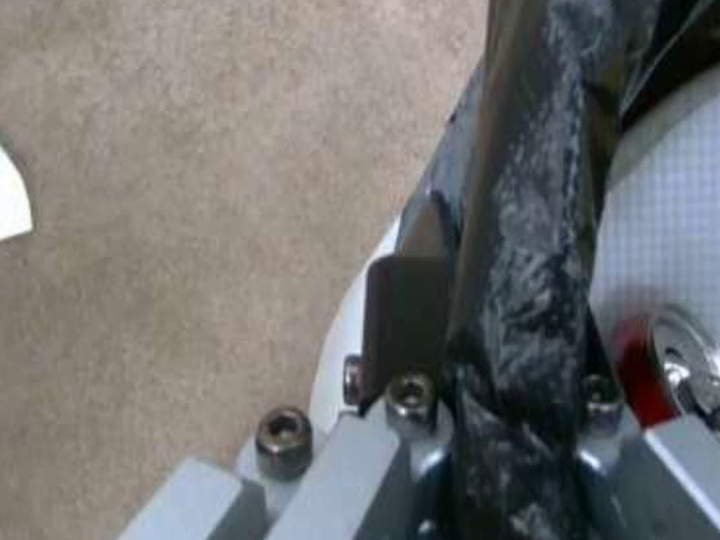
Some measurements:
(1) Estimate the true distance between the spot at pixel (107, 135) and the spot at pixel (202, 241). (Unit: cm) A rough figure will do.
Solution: 9
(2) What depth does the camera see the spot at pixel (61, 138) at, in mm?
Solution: 487
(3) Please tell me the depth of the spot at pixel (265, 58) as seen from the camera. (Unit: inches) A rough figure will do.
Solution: 23
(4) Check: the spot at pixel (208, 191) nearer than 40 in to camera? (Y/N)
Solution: Y
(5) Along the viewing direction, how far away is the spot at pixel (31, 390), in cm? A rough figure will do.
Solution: 43
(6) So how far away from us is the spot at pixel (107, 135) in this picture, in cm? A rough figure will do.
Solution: 50
